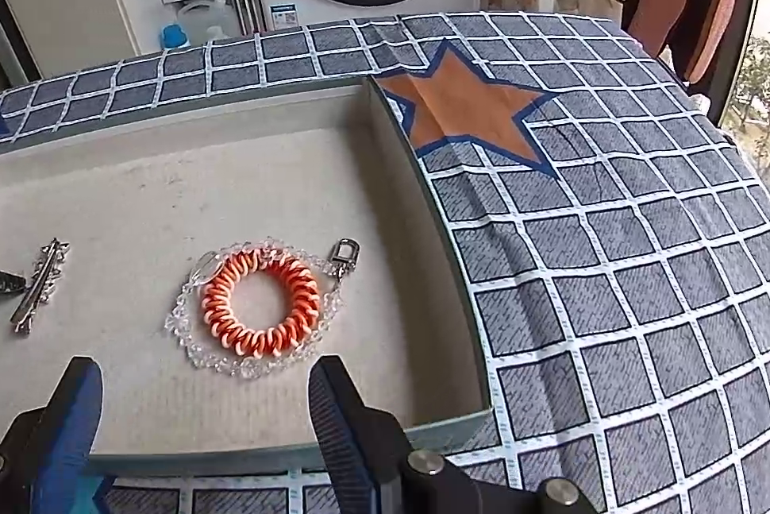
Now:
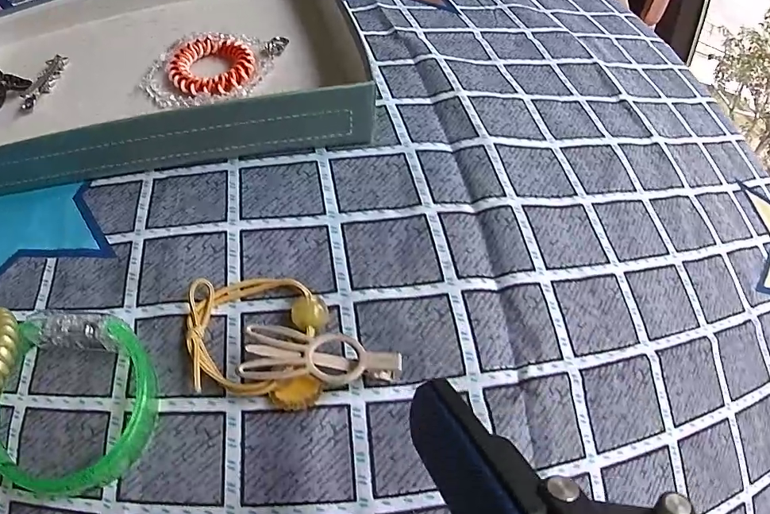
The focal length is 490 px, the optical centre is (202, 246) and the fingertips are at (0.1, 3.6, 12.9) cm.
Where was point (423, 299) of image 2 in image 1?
out of view
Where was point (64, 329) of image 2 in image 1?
out of view
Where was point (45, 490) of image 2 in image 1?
out of view
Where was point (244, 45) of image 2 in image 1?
[304, 268]
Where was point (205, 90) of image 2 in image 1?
[255, 353]
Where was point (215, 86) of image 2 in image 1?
[269, 348]
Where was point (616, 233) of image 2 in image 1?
out of view
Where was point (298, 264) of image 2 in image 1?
out of view
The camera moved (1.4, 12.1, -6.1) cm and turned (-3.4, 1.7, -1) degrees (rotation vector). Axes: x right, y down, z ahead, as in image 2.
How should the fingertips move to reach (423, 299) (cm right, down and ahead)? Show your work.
In image 1: out of view, so can't triangulate
Depth: about 17.3 cm
Right of the camera: about 8.5 cm
Down from the camera: about 2.0 cm
Offset = (right, down, depth) - fingertips = (8.5, 2.0, 17.3) - (0.1, 3.6, 12.9) = (8.4, -1.6, 4.4) cm
Between the fingers? no
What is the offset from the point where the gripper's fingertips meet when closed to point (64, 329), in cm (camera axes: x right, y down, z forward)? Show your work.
In image 1: out of view, so can't triangulate
Depth: about 18.3 cm
Right of the camera: about -5.4 cm
Down from the camera: about 3.2 cm
Offset = (right, down, depth) - fingertips = (-5.4, 3.2, 18.3) - (0.1, 3.6, 12.9) = (-5.5, -0.4, 5.4) cm
Between the fingers? no
